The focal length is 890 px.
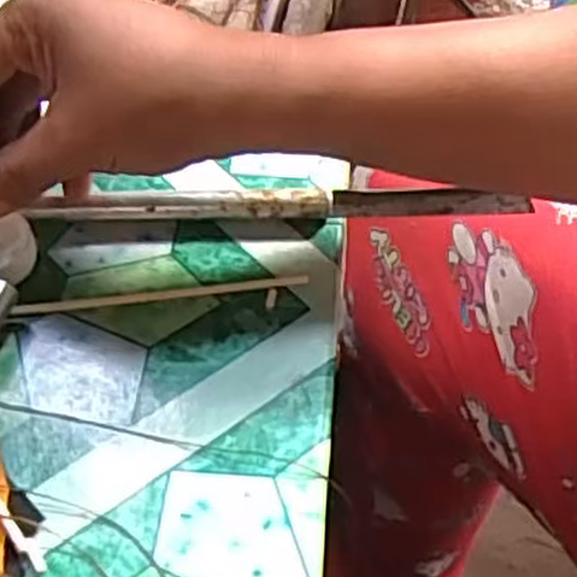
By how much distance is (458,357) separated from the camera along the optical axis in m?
0.467

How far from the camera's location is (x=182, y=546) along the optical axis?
0.297 m

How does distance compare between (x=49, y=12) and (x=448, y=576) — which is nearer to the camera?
(x=49, y=12)

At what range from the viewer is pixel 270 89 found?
0.286 m

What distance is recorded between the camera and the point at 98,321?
0.348m

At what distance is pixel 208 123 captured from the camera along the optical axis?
0.951 ft

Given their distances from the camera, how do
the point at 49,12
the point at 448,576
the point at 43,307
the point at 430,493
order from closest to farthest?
the point at 49,12 → the point at 43,307 → the point at 430,493 → the point at 448,576

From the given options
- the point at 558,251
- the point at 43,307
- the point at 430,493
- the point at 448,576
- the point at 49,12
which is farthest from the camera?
the point at 448,576

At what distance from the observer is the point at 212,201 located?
0.368 metres

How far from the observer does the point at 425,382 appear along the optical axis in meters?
0.491

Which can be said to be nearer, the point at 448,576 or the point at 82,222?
the point at 82,222

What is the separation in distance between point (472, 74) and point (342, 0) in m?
0.332

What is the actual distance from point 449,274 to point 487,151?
158mm

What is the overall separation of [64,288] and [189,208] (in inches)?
2.31

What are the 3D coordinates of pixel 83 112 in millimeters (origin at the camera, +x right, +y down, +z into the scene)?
(-65, -57, 284)

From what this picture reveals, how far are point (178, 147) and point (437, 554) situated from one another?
1.407 ft

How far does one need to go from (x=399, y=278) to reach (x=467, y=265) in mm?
42

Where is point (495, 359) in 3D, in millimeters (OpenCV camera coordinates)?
(106, 36, 454)

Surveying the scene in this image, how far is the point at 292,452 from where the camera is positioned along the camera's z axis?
1.029 ft

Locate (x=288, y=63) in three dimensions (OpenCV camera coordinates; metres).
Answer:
(0.000, -0.075, 0.289)

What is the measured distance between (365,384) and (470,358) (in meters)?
0.090

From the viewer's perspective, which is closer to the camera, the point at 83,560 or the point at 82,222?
the point at 83,560

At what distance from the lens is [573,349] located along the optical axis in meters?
0.431
